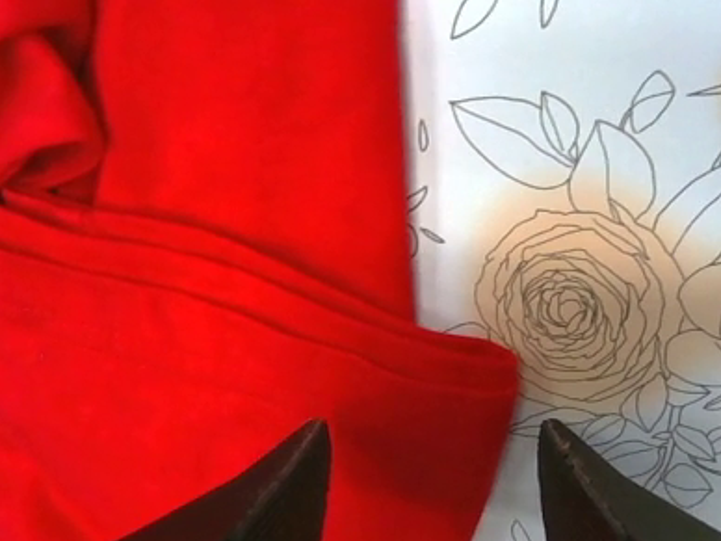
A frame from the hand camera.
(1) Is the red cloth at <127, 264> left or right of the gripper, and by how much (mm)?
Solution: 66 mm to the left
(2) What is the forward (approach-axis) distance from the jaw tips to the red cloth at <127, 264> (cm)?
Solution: 3 cm
